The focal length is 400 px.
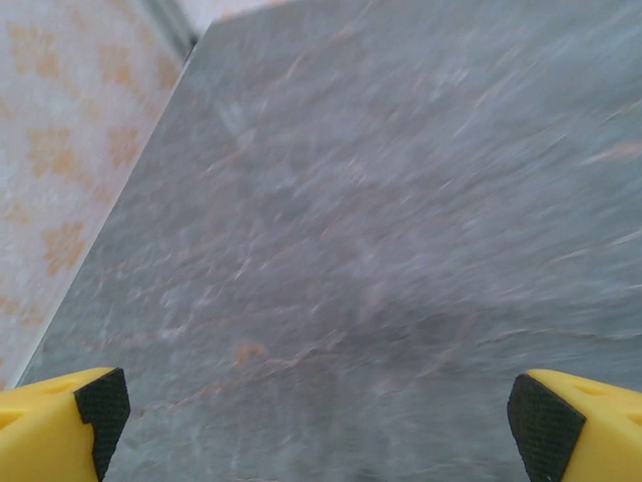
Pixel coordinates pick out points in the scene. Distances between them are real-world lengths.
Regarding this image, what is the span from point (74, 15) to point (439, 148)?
0.409m

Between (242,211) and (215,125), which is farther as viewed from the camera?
(215,125)

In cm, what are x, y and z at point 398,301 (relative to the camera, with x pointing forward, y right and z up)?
(21.1, 4.4, -3.2)

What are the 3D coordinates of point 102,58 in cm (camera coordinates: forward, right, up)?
(44.2, -24.1, 20.7)

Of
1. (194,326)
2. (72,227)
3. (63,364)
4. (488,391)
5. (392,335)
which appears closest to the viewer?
(488,391)

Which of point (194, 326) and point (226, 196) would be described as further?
point (226, 196)

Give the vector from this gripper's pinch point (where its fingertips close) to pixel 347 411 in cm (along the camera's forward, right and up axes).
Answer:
(9.5, 1.4, -4.7)

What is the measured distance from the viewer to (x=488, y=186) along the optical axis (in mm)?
232

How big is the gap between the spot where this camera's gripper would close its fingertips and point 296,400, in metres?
0.117

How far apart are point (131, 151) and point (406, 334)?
0.415 metres

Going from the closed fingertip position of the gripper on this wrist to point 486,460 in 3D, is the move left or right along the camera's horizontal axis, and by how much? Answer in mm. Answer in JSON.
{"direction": "right", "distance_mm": 68}

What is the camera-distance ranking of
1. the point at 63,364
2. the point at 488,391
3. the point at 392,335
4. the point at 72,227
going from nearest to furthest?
the point at 488,391 → the point at 392,335 → the point at 63,364 → the point at 72,227

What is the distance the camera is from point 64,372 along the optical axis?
26.4cm

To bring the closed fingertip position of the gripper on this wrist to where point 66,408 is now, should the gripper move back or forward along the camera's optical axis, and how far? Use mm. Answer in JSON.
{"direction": "back", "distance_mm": 21}

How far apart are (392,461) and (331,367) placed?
5.2 cm

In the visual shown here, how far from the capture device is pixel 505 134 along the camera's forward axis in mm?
249

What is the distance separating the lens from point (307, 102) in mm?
341

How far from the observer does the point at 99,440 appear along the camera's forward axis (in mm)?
83

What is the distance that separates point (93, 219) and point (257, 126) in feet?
0.710

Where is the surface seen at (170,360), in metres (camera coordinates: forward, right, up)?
(0.240, -0.089, -0.073)

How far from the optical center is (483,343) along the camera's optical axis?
185 mm

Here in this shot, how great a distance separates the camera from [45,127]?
378 millimetres

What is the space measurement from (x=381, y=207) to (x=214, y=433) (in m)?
0.161

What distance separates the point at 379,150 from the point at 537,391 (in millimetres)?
218

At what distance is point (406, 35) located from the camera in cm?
34.7

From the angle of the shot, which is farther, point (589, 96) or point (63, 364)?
point (63, 364)

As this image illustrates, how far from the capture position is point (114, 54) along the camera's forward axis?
17.97 inches
